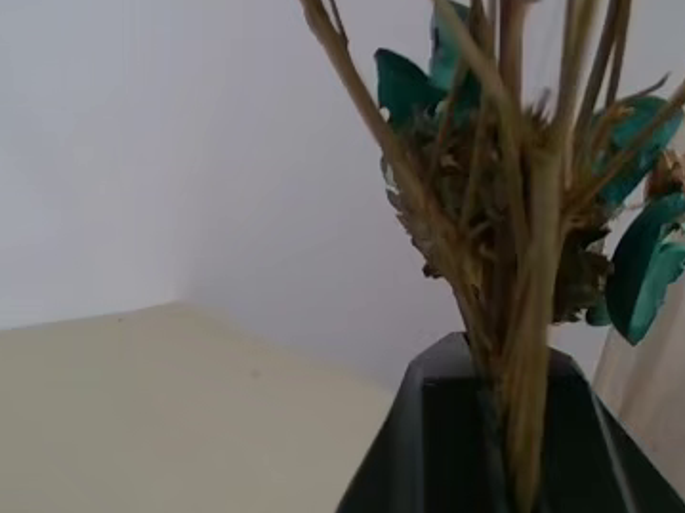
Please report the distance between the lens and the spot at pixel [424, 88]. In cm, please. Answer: About 8.7 cm from the camera.
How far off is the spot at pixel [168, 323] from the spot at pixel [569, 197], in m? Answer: My estimate is 0.760 m.
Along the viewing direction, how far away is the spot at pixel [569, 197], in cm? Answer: Around 8.0 cm.
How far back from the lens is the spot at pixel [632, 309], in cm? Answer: About 8.6 cm from the camera.
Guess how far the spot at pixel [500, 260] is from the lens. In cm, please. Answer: Somewhere near 7.9 cm.
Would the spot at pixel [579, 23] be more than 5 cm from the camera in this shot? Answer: Yes
